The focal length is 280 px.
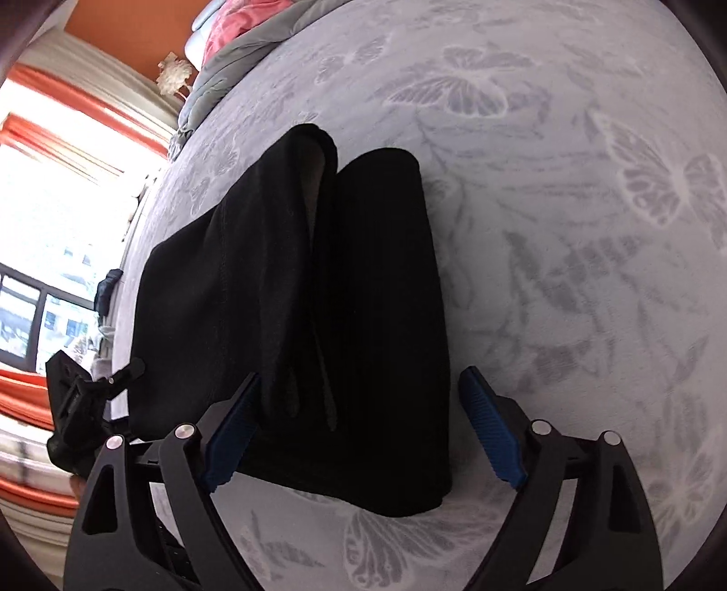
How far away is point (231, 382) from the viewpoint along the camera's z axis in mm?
137

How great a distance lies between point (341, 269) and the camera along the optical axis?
132 mm

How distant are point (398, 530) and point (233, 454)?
0.092 metres

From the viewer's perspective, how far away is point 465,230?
13.3 centimetres

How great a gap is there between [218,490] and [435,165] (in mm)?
303

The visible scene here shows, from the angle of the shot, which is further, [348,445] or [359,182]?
[359,182]

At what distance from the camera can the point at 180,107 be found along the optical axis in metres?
1.542

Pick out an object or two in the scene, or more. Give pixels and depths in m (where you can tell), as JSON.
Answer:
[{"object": "pink cloth", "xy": [231, 32]}, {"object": "pants", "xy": [373, 295], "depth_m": 0.119}]

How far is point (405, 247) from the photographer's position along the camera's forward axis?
0.396 ft

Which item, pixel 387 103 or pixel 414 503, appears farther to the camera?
pixel 387 103

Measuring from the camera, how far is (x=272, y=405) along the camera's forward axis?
0.322 ft

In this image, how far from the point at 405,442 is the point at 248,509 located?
15.5cm

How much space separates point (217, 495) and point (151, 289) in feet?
0.672

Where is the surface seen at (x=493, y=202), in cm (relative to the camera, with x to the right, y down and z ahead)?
(6.8, -4.8, 12.8)

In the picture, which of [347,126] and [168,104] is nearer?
[347,126]

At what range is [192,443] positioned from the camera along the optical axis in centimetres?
6.3

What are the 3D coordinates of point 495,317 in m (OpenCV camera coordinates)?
(0.059, 0.010, 0.113)

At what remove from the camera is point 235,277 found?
0.143 metres
